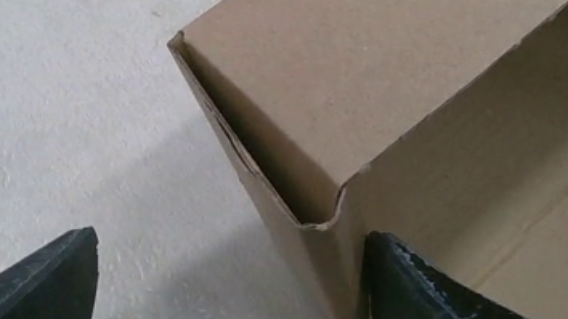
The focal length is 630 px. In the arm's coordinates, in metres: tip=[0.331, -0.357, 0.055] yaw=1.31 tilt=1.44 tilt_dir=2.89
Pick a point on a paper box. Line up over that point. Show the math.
Paper box: at (382, 87)
Going straight down, the gripper lands at: (238, 308)
Error right in the picture: about 0.028 m
Error up in the picture: about 0.005 m
Picture right, in the arm's axes = (cos(yaw), sin(yaw)) = (cos(1.31), sin(1.31)) = (0.258, 0.966)
Picture up, in the arm's axes = (-sin(yaw), cos(yaw)) = (-0.966, 0.258)
Move = error right * picture right + error up * picture up = 0.028 * (0.258, 0.966) + 0.005 * (-0.966, 0.258) = (0.002, 0.028) m
Goal = tip + move = (0.331, -0.357) + (0.002, 0.028) = (0.333, -0.329) m
Length of the move = sqrt(0.002^2 + 0.028^2) = 0.028 m
Already lined up (within 0.02 m)? 0.028 >= 0.02, so no
